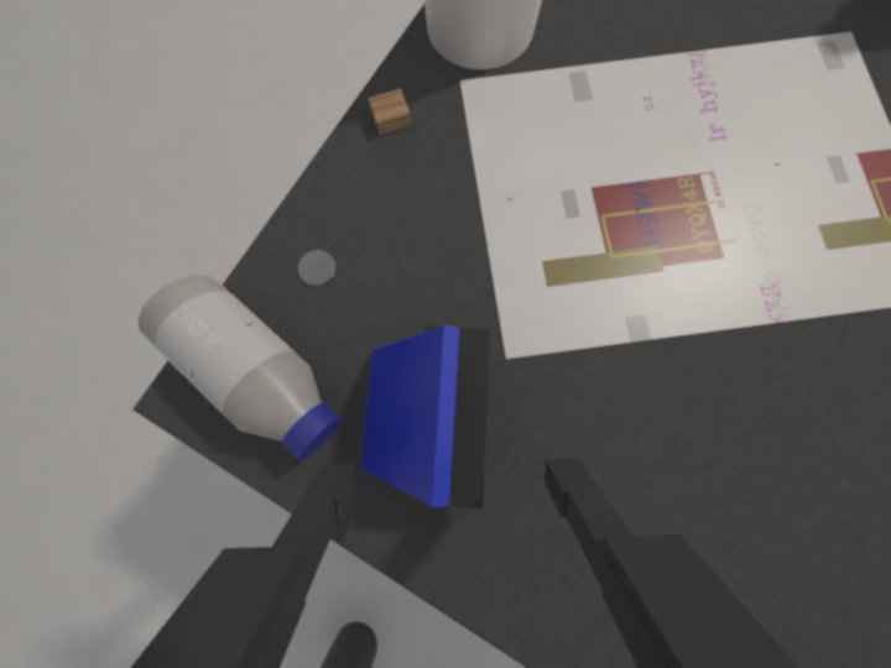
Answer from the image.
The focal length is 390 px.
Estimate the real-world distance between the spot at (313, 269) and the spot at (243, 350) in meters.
0.079
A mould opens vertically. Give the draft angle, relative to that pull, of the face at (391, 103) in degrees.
90
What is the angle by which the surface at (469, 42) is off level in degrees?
88
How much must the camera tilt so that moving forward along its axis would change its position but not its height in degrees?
78
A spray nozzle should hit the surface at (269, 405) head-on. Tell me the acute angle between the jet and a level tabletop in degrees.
63
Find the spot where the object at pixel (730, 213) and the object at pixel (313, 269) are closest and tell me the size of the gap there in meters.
0.103
